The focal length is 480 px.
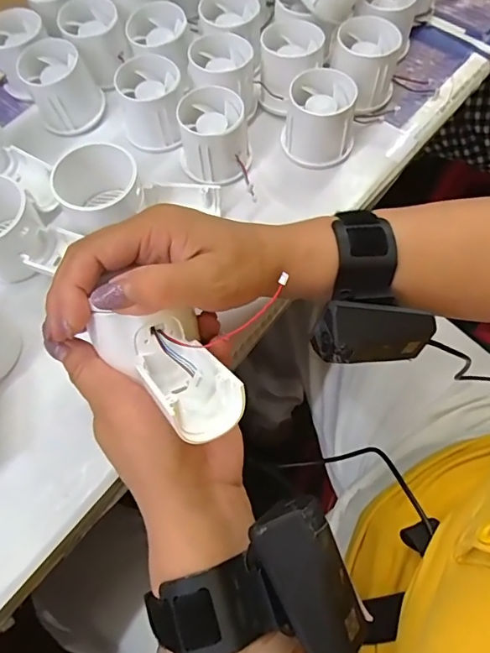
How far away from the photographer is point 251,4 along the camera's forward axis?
0.408 metres

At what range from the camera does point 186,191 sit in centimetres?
35.7

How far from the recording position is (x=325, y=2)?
38.1 cm

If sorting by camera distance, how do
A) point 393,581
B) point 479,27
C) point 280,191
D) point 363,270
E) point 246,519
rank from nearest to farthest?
point 246,519 < point 363,270 < point 393,581 < point 280,191 < point 479,27

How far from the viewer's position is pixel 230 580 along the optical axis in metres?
0.220

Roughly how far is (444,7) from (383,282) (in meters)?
0.351

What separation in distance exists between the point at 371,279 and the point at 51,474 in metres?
0.233

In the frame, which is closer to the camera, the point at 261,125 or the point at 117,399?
the point at 117,399

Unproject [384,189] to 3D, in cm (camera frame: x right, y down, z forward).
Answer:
(11.4, -11.2, 39.0)

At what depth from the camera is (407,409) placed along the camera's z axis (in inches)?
17.32

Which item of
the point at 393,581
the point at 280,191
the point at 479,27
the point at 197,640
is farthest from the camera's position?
the point at 479,27

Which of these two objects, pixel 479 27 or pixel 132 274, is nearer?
pixel 132 274

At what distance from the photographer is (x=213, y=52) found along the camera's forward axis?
1.286 ft

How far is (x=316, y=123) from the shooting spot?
14.48 inches

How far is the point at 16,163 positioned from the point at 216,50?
18.6cm

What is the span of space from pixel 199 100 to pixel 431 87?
0.669 ft

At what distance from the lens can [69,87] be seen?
0.382 m

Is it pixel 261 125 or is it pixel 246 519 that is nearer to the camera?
pixel 246 519

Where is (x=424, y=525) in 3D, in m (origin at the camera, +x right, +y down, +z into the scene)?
(0.110, 0.123, 0.295)

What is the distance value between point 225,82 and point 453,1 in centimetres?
27.2

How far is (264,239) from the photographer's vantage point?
266 mm

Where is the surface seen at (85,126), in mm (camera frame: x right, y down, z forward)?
(-139, -173, 416)

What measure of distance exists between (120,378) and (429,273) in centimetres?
19.0
